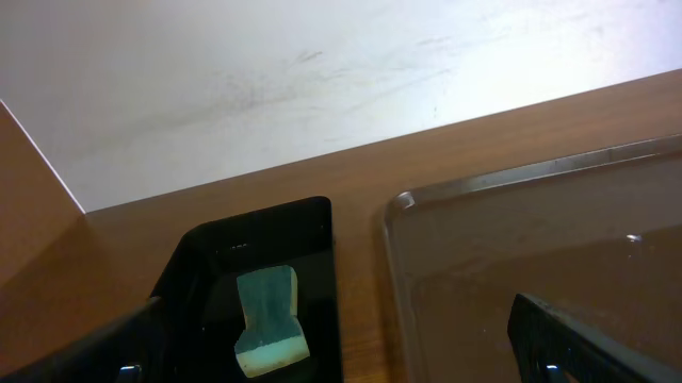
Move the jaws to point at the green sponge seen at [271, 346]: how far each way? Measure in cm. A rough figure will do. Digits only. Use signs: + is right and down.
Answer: (-5, +15)
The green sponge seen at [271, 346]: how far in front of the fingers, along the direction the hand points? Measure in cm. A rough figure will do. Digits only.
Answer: 11
